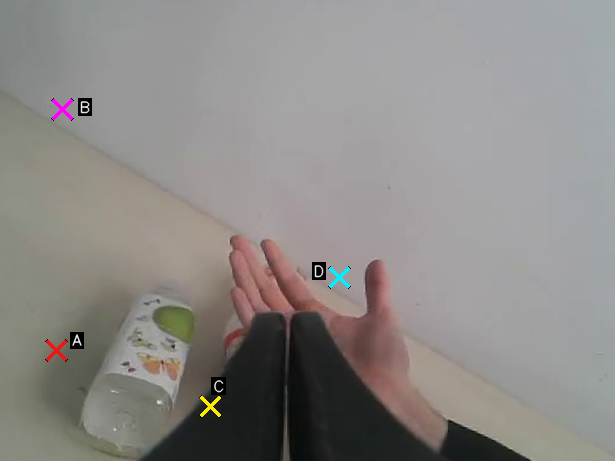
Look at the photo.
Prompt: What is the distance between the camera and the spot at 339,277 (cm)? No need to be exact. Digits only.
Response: 78

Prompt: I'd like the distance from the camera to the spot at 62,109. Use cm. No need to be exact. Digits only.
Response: 92

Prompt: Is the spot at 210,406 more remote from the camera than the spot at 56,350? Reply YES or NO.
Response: NO

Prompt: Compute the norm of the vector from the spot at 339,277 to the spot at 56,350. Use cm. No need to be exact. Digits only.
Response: 38

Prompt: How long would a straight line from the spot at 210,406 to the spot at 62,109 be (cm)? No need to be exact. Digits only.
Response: 95

